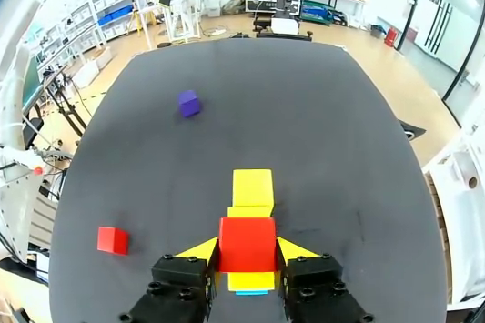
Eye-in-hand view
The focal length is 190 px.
> what depth is the red cube at
Measure in millimeters.
102 mm
> 20 mm of clearance, enough for the red cube?
Nope
